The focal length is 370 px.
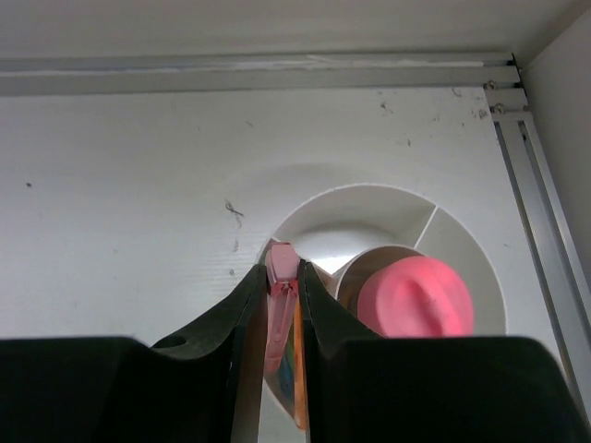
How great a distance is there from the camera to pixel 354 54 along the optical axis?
374mm

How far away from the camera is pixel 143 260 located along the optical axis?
28.6 centimetres

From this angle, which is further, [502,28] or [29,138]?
[502,28]

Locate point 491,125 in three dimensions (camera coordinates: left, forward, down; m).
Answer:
(-0.194, 0.361, -0.099)

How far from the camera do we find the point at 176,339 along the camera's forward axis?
75 millimetres

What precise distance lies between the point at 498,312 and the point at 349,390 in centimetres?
21.0

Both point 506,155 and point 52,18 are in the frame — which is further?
point 506,155

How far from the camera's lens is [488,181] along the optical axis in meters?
0.341

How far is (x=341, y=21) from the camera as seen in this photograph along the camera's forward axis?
1.111 ft

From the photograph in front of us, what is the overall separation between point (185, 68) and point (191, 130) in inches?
2.69

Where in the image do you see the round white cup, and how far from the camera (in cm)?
[462, 249], 22.5 cm

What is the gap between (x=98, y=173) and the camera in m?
0.302

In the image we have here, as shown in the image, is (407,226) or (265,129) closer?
(407,226)

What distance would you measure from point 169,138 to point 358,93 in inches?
7.22

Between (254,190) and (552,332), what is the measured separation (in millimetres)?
277

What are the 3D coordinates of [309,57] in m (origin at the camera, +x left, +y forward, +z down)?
(-0.013, 0.366, -0.168)

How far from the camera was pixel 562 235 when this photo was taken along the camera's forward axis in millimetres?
351

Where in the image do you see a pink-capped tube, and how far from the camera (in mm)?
[419,300], 142 mm

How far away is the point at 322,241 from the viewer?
29.7 cm
